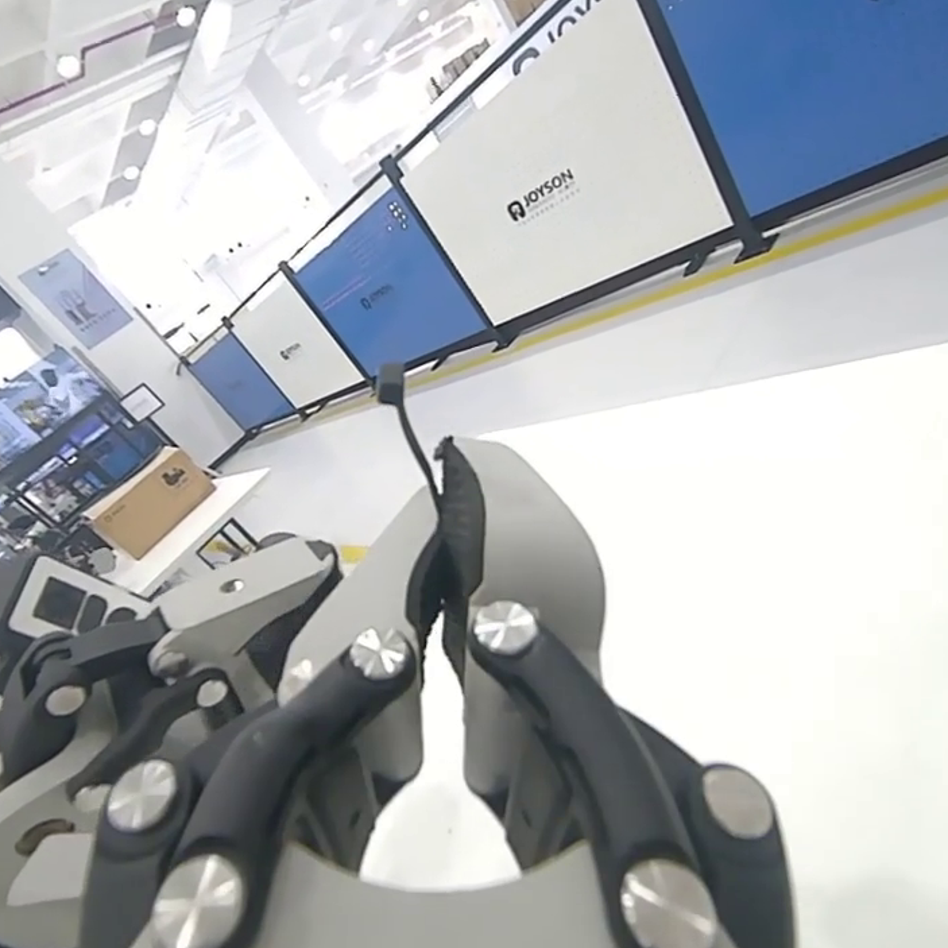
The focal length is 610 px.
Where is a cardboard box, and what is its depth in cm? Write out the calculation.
Pixel: (167, 488)
Edge pixels: (108, 540), (193, 461)
Size in pixels = sqrt((193 - 108)^2 + (540 - 461)^2) = 116 px
True size: about 29.4 cm
Depth = focal length * true size / size in pixels = 610 * 29.4 / 116 = 154.6 cm
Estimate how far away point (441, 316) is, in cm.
325.0
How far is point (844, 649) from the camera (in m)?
0.27
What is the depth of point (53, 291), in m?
3.82
